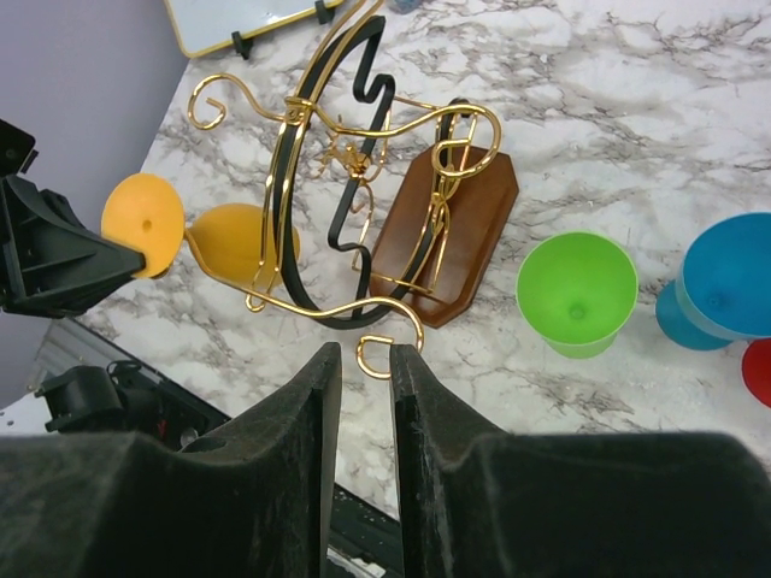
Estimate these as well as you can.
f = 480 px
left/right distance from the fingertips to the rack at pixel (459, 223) Maybe 93mm to the right.
